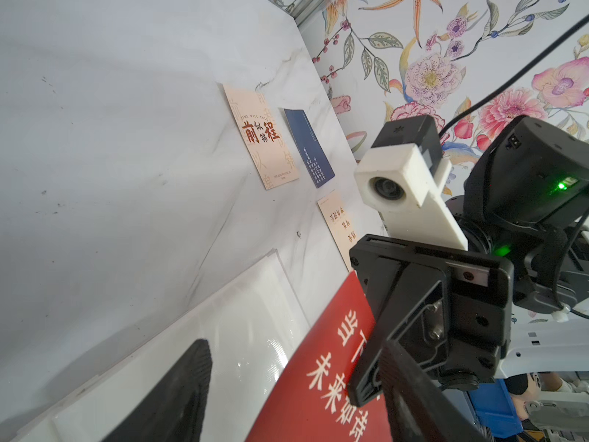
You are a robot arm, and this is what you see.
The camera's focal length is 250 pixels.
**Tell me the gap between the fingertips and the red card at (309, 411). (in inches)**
1.0 inches

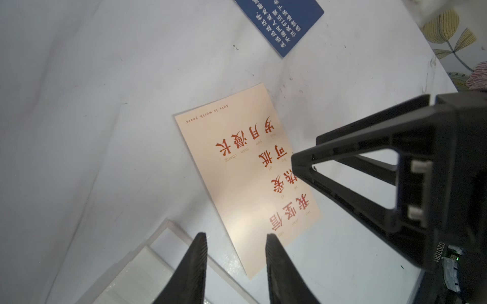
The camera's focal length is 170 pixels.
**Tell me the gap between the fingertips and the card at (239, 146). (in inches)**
3.3 inches

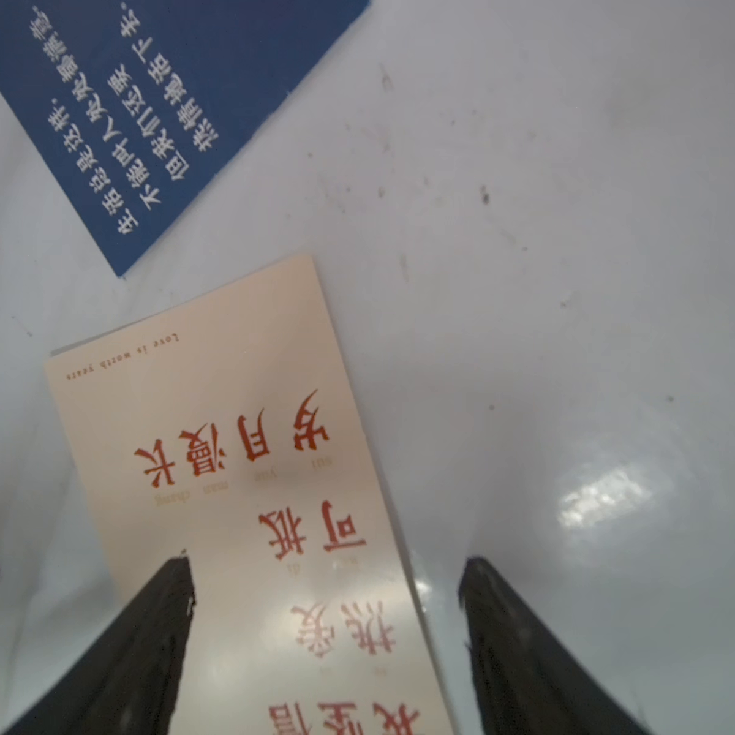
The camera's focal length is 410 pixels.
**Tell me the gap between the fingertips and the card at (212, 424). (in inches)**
2.0 inches

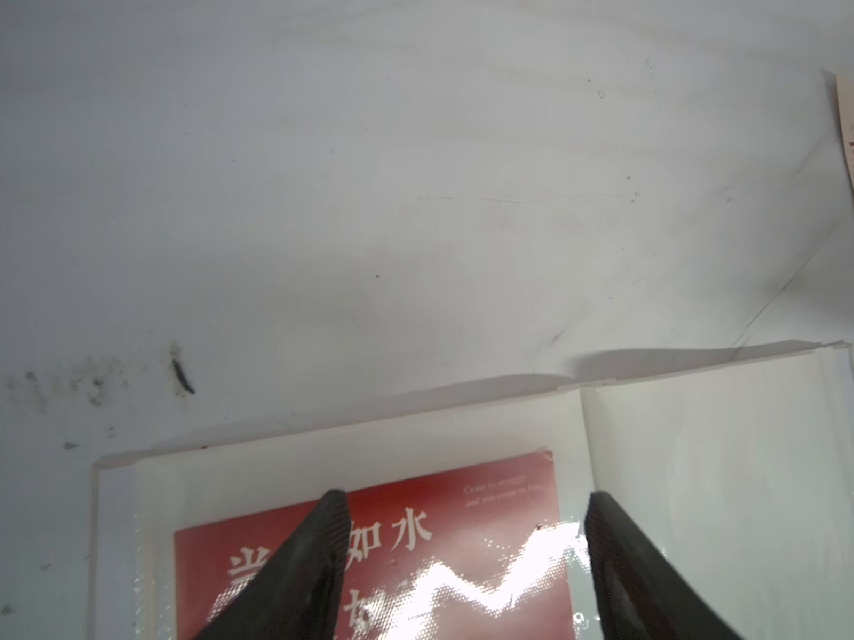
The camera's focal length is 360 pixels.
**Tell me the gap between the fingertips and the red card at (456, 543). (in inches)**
2.6 inches

